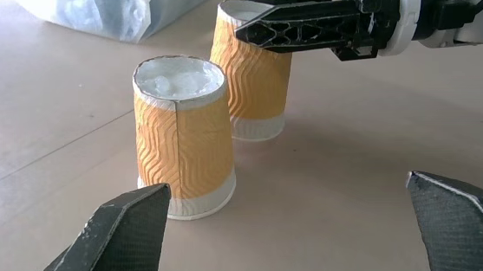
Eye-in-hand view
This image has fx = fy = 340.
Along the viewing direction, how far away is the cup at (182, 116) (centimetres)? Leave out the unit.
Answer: 19.3
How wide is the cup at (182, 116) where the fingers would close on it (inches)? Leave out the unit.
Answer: 2.3
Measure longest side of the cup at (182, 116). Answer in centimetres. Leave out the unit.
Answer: 10.7
